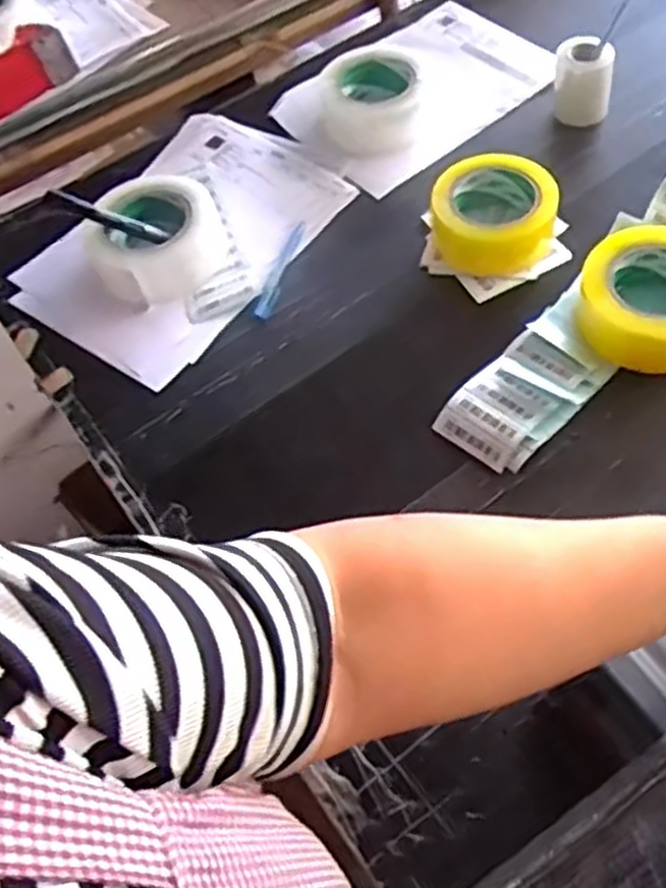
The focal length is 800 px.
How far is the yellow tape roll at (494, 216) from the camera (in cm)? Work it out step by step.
Edges: (428, 212), (558, 212)
True span ≈ 12.2 cm
Span in the image = 558 - 428 = 130 px
Depth = focal length × true span / span in the image = 800 × 12.2 / 130 = 75.1 cm
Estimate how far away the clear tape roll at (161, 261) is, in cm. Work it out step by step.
Edges: (83, 243), (230, 243)
True span ≈ 14.3 cm
Span in the image = 230 - 83 = 147 px
Depth = focal length × true span / span in the image = 800 × 14.3 / 147 = 77.8 cm
